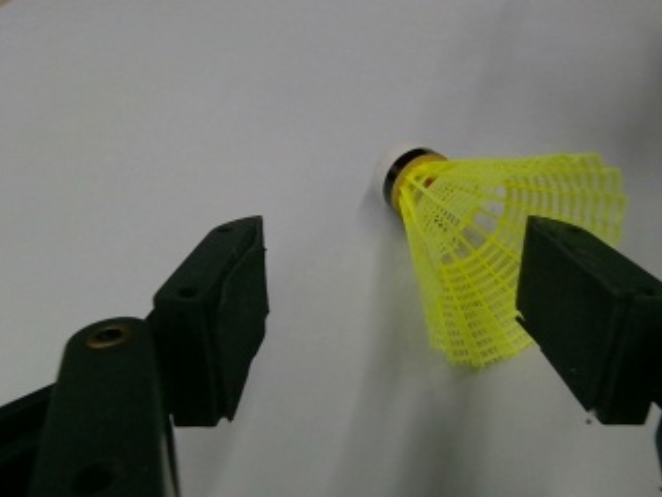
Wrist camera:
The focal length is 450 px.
The vector from pixel <243, 423> to the shuttlecock seen at <489, 243> has a length of 9.9 centimetres.
Pixel <609, 96> appears at a camera distance of 19.7 centimetres.
Of pixel <327, 63> and pixel <512, 125>, the camera is farther from pixel <327, 63>.
The camera is separated from pixel <425, 340> by 14.3 centimetres.
Between pixel <247, 330> and pixel <243, 423>, the object deeper in the scene is pixel <243, 423>.
